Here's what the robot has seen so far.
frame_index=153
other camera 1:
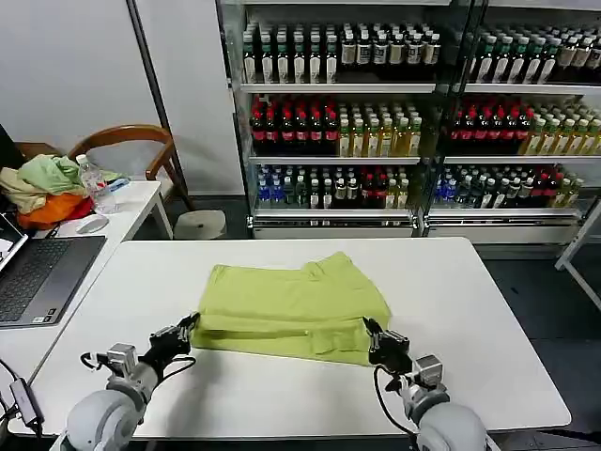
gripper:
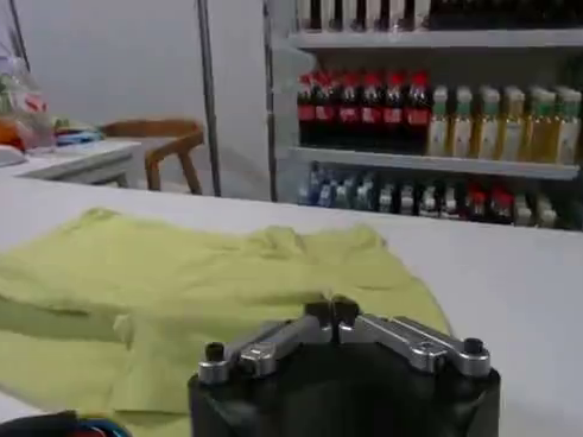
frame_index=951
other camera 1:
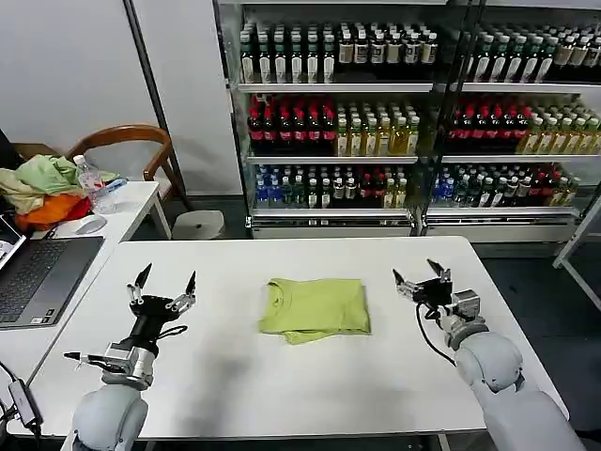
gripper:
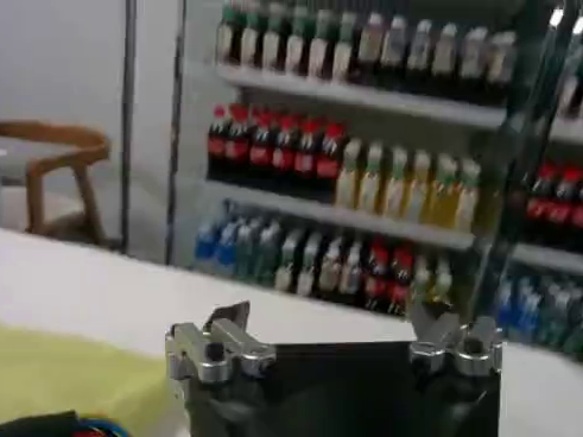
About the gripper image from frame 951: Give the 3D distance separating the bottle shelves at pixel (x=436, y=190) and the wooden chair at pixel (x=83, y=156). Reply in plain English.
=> A straight line from the bottle shelves at pixel (x=436, y=190) to the wooden chair at pixel (x=83, y=156) would be 122.9 cm long.
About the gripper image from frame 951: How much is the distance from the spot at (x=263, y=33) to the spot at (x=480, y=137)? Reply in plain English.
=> The estimated distance from the spot at (x=480, y=137) to the spot at (x=263, y=33) is 79.9 cm.
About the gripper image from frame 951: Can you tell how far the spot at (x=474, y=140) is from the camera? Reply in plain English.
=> The spot at (x=474, y=140) has a depth from the camera of 137.5 cm.
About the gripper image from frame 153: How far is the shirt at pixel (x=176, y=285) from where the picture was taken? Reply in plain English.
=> The depth at the shirt at pixel (x=176, y=285) is 40.5 cm.
